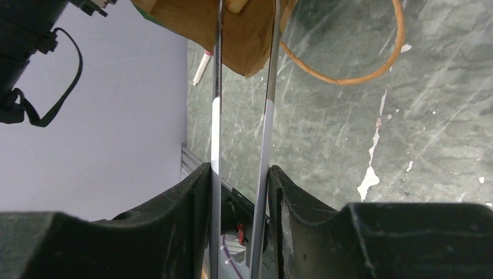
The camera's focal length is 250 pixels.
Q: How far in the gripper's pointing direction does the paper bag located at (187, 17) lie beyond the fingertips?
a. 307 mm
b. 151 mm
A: b
